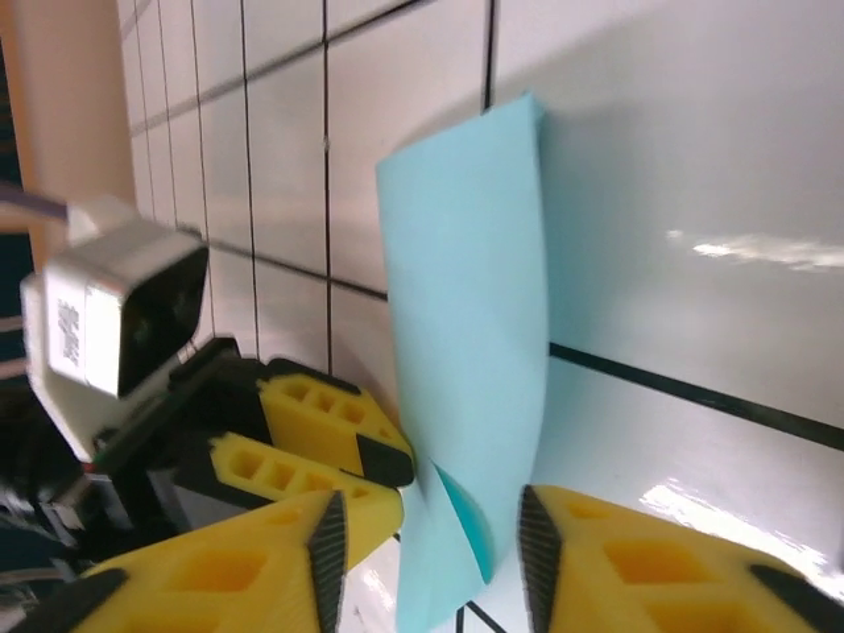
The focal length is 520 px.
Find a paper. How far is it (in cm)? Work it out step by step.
Location: (462, 191)
Edges: (458, 127), (476, 592)
Apparent size = sqrt((476 - 458)^2 + (592 - 127)^2) = 465 px
True size: about 15.1 cm
Depth = focal length * true size / apparent size = 520 * 15.1 / 465 = 16.9 cm
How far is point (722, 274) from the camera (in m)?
0.103
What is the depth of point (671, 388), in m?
0.114
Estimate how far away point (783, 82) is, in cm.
9.0
